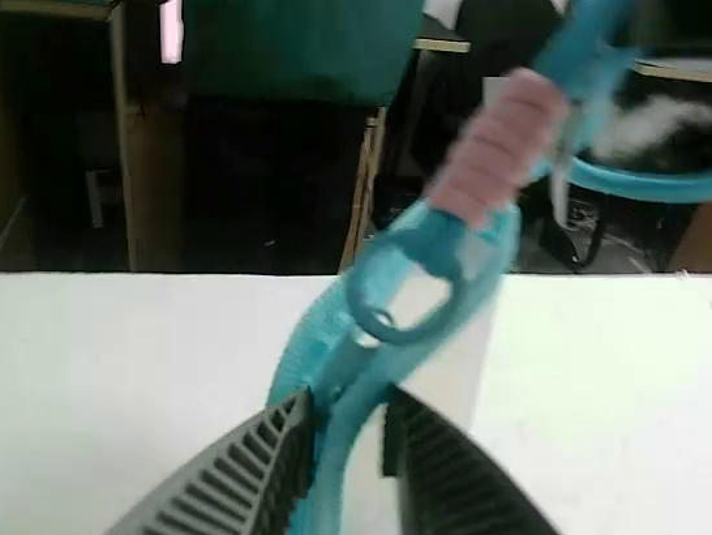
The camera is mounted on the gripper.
[INFO] point (33, 110) z distance from camera (centimeters): 153.8
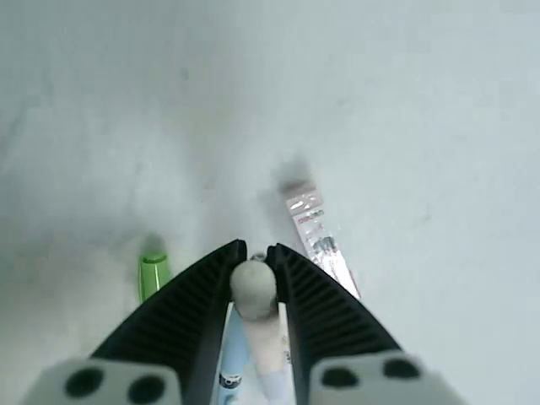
[INFO] the white pen @ (253, 291) z distance from camera (centimeters): 11.6
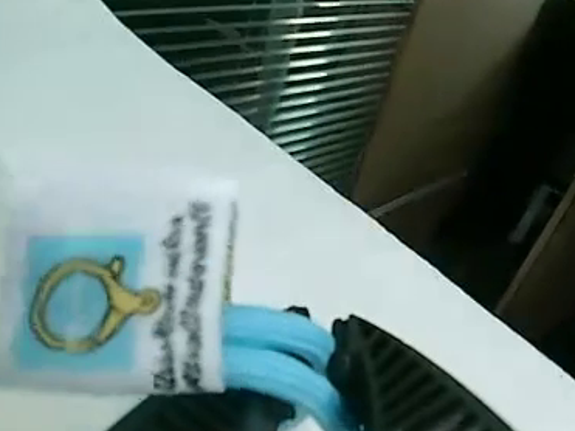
[INFO] point (558, 301) z distance from camera (centimeters): 119.9
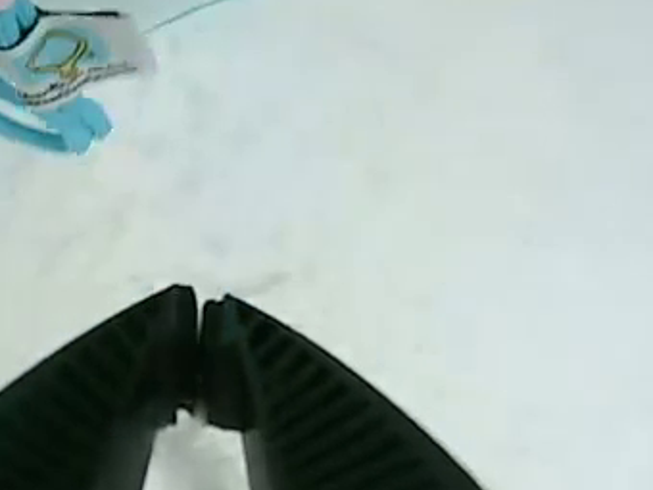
[INFO] point (569, 356) z distance from camera (centimeters): 38.2
